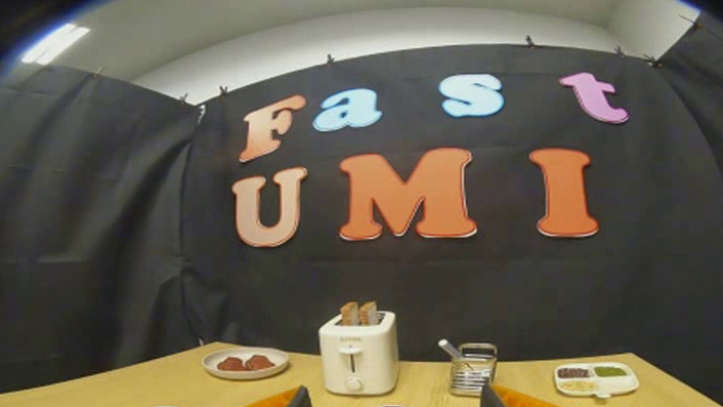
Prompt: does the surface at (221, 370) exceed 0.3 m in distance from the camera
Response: Yes

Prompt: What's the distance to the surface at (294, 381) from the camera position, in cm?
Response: 58.3

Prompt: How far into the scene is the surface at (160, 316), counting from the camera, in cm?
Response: 90.3

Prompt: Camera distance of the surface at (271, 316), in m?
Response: 0.967

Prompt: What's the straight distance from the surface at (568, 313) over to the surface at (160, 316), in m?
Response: 1.226

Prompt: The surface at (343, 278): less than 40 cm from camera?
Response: No

